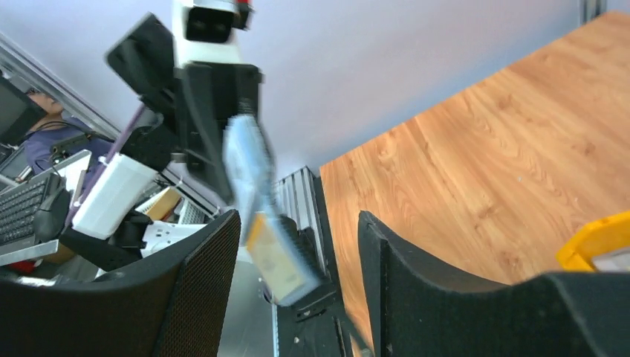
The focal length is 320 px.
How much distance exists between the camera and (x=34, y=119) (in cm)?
55.6

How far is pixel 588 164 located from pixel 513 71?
0.29 meters

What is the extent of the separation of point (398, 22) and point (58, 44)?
67.3 cm

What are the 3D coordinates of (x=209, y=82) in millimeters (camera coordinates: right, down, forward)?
(-86, -80, 269)

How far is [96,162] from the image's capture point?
22.86 inches

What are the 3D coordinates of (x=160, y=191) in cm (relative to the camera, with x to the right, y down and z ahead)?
(-47.0, 4.6, 98.9)

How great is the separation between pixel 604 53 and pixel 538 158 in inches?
10.37

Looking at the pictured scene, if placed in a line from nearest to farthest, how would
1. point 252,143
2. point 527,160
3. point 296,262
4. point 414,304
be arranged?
point 414,304, point 296,262, point 252,143, point 527,160

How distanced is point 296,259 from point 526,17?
0.78m

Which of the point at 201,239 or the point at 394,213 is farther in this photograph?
the point at 394,213

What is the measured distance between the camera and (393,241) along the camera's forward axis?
0.10 m

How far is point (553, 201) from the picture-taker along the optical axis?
0.48 meters

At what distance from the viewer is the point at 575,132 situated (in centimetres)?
53.0

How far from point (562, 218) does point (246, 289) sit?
59.4 centimetres

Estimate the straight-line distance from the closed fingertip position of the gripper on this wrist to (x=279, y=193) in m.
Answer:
0.72

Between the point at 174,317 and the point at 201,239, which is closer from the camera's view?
the point at 174,317

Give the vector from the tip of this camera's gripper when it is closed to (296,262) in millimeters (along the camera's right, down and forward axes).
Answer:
(-3, 32, 42)

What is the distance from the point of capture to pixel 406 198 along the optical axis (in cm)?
63.3

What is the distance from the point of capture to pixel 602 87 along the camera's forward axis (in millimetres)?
554

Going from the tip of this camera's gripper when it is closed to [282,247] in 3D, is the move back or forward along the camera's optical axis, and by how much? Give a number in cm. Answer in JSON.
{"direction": "forward", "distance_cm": 4.7}

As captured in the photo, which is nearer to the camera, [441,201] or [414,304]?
[414,304]

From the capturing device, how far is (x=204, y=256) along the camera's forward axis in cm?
9.7

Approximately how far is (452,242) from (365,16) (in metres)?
0.46

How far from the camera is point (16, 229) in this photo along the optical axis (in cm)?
63.3

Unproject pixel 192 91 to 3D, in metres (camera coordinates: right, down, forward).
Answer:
(-0.099, -0.070, 0.261)

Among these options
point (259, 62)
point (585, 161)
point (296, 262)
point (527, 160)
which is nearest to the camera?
point (296, 262)

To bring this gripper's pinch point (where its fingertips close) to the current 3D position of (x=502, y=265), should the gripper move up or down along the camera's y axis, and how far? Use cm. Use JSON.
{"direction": "down", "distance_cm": 11.1}
